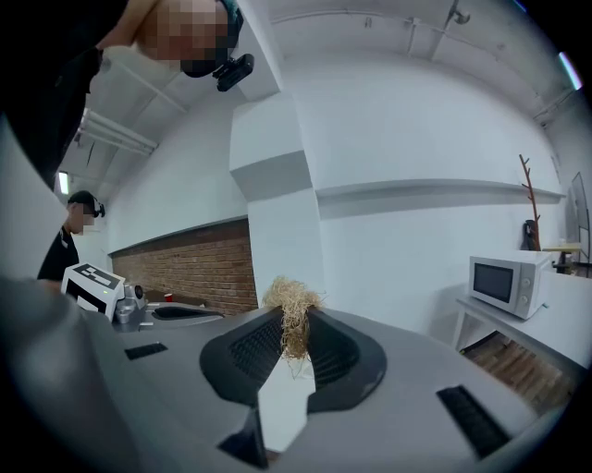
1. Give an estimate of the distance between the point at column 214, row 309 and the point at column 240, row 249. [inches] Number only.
25.0
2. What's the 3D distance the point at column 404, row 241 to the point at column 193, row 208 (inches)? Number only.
62.6
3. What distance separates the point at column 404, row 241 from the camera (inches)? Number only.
30.9
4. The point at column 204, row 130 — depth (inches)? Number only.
40.2
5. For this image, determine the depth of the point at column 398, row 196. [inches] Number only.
31.6
